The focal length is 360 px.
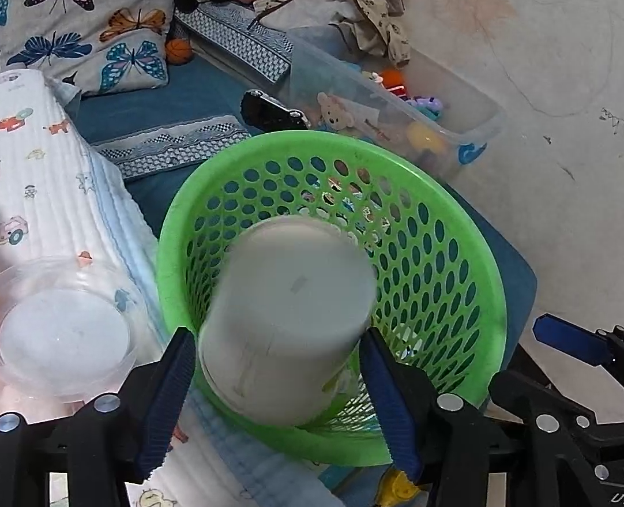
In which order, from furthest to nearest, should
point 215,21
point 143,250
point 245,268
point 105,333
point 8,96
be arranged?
1. point 215,21
2. point 8,96
3. point 143,250
4. point 105,333
5. point 245,268

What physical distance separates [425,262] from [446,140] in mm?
284

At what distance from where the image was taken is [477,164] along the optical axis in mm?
790

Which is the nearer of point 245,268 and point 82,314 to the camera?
point 245,268

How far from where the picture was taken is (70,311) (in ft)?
0.564

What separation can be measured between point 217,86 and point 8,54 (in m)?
0.645

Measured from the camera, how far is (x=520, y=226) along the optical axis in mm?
774

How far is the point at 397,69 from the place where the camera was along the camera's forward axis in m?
0.785

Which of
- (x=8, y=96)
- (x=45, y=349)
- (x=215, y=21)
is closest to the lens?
(x=45, y=349)

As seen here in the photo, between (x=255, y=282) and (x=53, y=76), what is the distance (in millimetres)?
994

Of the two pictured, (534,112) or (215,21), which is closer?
(534,112)

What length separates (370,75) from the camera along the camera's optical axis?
778 mm

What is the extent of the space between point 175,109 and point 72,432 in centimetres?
89.2

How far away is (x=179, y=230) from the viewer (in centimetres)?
21.2

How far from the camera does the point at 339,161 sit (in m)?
0.329

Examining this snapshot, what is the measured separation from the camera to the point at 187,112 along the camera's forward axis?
0.799 meters

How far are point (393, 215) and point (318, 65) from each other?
441 mm

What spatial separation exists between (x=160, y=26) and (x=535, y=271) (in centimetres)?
128.5

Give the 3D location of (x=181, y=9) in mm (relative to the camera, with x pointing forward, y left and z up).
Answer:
(906, 407, 804)

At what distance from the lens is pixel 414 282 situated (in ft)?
1.193

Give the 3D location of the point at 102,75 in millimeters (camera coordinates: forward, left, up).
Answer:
(741, 549, 478)

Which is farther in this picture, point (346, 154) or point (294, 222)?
point (346, 154)

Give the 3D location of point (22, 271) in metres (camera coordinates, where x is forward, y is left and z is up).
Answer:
(0.175, 0.187, -0.013)
